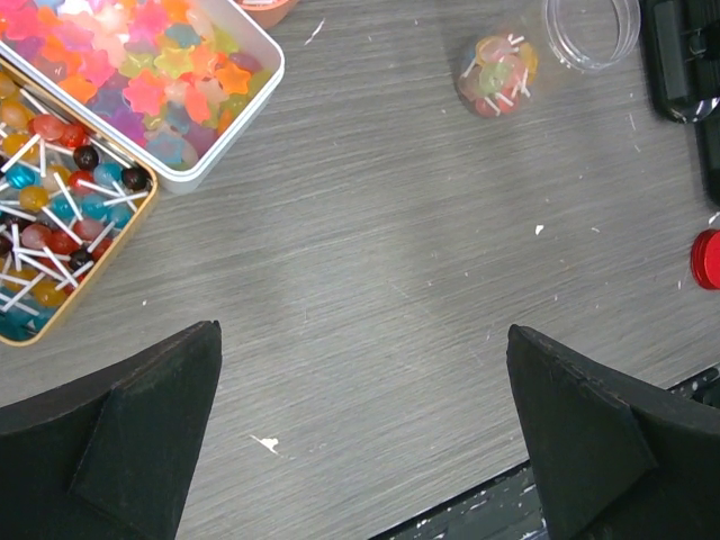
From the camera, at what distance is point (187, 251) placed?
0.320 metres

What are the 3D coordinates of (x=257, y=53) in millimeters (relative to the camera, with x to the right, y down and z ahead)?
(-62, -131, 296)

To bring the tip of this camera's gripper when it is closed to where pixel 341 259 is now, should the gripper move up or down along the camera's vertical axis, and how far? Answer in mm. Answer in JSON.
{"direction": "up", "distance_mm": 27}

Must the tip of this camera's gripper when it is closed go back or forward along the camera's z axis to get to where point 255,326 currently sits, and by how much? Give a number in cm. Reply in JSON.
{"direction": "forward", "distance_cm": 18.7}

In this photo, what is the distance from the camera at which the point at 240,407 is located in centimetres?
33.2

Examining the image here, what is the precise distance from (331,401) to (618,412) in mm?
289

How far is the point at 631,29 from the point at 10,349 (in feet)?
1.393

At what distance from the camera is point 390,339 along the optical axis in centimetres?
37.1

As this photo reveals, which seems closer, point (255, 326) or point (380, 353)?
point (255, 326)

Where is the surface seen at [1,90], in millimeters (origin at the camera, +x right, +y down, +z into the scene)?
(-198, -99, 270)

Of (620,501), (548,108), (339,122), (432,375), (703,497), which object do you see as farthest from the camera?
(548,108)

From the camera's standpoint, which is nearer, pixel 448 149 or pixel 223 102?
pixel 223 102

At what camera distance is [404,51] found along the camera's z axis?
0.373 metres

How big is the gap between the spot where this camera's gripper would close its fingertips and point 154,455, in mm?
67

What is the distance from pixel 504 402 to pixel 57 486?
38.3 cm

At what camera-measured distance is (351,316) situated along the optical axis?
360mm

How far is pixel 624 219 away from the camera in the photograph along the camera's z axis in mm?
454

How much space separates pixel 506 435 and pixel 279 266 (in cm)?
24.1

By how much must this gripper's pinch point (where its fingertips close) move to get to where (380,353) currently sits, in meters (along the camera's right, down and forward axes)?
(0.015, 0.045, 0.219)

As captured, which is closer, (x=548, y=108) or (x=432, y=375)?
(x=432, y=375)

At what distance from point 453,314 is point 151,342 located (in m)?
0.223

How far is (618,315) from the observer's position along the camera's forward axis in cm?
45.2

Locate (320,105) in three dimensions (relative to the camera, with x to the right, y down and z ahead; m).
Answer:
(-0.029, -0.118, 0.350)

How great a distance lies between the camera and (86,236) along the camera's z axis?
0.286 metres

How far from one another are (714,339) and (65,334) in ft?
1.938

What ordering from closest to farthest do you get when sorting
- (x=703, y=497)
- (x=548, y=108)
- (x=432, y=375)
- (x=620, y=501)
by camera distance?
(x=703, y=497), (x=620, y=501), (x=432, y=375), (x=548, y=108)

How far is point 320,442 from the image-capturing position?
35.2 cm
